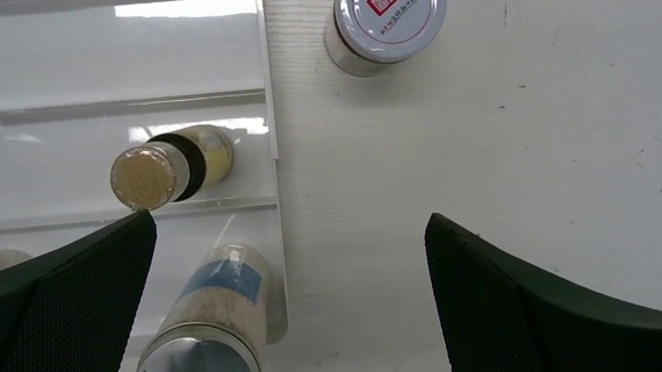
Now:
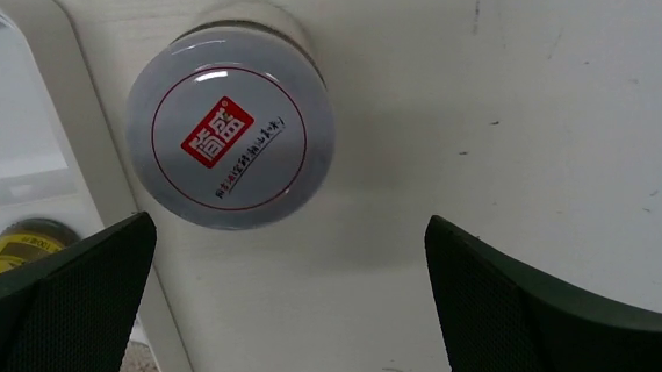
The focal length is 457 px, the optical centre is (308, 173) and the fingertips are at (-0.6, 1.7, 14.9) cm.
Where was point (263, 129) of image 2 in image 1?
out of view
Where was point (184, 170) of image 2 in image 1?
[366, 15]
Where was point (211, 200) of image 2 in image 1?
[377, 35]
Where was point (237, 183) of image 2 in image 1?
[393, 26]
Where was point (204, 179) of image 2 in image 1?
[376, 22]
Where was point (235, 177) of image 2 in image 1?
[392, 22]
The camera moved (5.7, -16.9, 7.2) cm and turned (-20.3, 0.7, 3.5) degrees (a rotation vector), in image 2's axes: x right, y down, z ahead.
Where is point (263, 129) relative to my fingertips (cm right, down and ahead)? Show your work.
In image 1: out of view, so can't triangulate
Depth by eye ≈ 12.9 cm
Right of the camera = (x − centre x) × depth ÷ focal length = (263 − 308) × 12.9 ÷ 457 = -1.3 cm
Down from the camera = (y − centre y) × depth ÷ focal length = (129 − 173) × 12.9 ÷ 457 = -1.2 cm
Offset = (right, down, depth) − fingertips = (-1.3, -1.2, 12.9) − (-0.6, 1.7, 14.9) = (-0.7, -2.9, -2.0) cm
If I closed now, would that point be between the fingertips? no
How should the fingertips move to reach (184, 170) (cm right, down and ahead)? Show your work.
In image 1: (366, 15)
Lens distortion: small
With the camera's turn undone = (366, 15) rotated by (20.3, -0.7, -3.5) degrees = (355, -206)
Disparity in y = -206 − 170 = -376 px
Pixels from centre = -206 − 173 = -379 px
Depth = (focal length × move down − pixels from centre × move ahead) ÷ disparity = (457 × (-16.9) − (-379) × 7.2) ÷ (-376) = (-7723.3 − (-2728.8)) ÷ (-376) = -4994.5 ÷ (-376) = 13.3 cm
Right of the camera = (x − centre x) × depth ÷ focal length = (184 − 308) × 13.3 ÷ 457 = -3.6 cm
Down from the camera = (y − centre y) × depth ÷ focal length = (170 − 173) × 13.3 ÷ 457 = -0.1 cm
Offset = (right, down, depth) − fingertips = (-3.6, -0.1, 13.3) − (-0.6, 1.7, 14.9) = (-3.0, -1.8, -1.6) cm
If I closed now, would that point be between the fingertips? no
